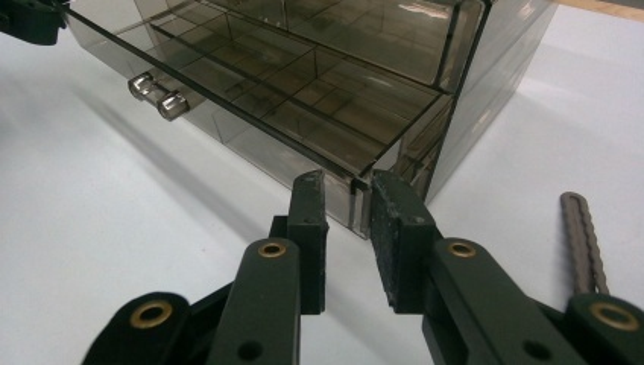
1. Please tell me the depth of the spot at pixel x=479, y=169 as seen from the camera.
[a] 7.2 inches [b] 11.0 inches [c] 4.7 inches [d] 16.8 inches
[a]
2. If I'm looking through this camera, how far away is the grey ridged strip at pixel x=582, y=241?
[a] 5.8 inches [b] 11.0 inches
[a]
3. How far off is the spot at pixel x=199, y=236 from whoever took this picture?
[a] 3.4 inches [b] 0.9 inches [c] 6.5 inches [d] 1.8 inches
[c]
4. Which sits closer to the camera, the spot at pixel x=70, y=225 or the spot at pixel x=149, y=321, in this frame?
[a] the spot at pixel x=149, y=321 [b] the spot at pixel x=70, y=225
[a]
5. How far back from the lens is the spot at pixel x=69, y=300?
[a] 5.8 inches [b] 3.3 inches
[a]
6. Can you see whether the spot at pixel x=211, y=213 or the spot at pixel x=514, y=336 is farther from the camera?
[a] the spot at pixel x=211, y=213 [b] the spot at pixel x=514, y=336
[a]
